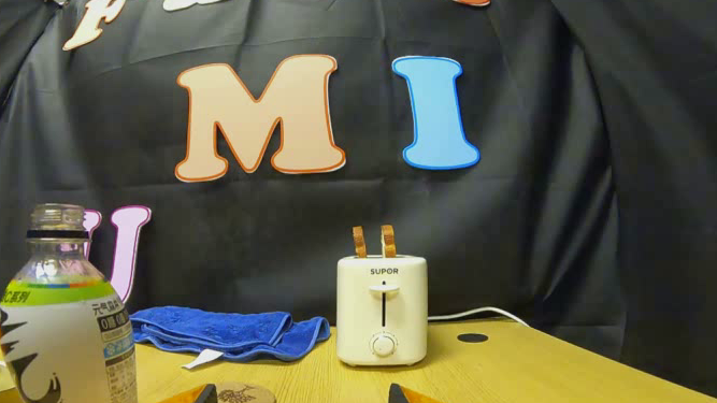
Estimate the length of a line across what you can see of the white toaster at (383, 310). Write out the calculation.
True size: about 12.4 cm
Endpoints: (337, 310), (427, 310)
Size in the image = 427 - 337 = 90 px
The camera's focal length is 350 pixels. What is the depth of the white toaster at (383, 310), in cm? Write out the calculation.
Distance = focal length * true size / size in the image = 350 * 12.4 / 90 = 48.2 cm
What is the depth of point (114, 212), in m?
0.751
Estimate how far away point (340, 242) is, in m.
0.721
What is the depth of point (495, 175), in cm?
66.3
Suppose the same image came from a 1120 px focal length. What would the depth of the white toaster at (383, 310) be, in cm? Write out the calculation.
Distance = focal length * true size / size in the image = 1120 * 12.4 / 90 = 154.3 cm
